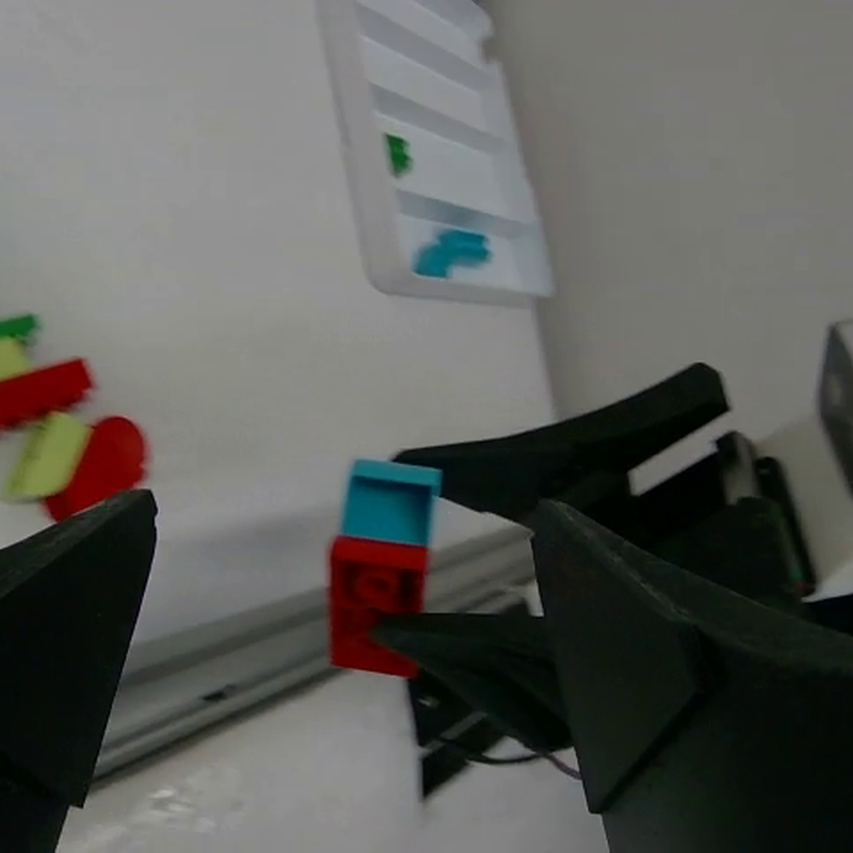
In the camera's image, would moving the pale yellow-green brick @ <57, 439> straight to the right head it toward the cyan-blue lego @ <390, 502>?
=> yes
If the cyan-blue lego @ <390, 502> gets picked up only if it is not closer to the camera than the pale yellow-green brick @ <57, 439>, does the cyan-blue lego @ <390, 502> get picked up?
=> no
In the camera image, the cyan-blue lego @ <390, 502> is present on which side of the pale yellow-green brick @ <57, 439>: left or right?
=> right
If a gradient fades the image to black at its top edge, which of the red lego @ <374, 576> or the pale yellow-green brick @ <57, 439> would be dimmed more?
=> the pale yellow-green brick
